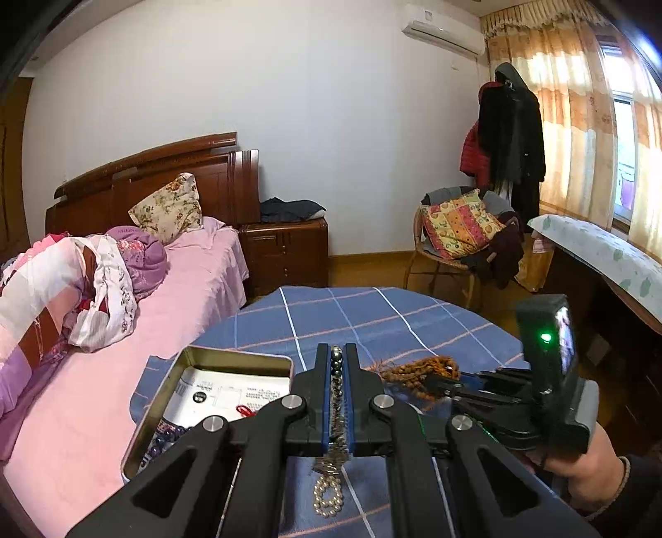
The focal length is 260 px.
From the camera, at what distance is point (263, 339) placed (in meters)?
0.371

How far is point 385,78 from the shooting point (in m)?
1.458

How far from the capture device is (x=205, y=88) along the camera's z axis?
1.214m

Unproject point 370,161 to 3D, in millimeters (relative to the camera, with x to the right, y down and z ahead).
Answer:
(279, -943, 1764)

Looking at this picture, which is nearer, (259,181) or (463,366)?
(463,366)

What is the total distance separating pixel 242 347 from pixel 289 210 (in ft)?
4.472

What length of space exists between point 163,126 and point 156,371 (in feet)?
5.734

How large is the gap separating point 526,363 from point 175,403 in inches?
19.74

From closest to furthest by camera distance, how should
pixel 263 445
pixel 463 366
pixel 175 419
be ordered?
pixel 263 445 < pixel 175 419 < pixel 463 366

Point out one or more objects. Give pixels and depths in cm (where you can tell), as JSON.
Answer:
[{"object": "brown beads", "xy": [418, 368], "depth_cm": 24.9}, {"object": "pink bed", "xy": [159, 323], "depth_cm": 63.7}, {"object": "grey bead necklace", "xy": [336, 375]}]

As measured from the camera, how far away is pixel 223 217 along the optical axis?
4.788ft

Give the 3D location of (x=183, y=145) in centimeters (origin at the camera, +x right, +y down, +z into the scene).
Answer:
(-98.0, -91.7, 127.5)

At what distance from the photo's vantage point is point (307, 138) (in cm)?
158.3

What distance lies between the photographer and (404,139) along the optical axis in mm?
1723

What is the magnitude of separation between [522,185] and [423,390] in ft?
5.893

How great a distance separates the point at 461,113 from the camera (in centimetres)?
166.8

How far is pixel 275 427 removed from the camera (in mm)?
66

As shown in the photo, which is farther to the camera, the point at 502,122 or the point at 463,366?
the point at 502,122
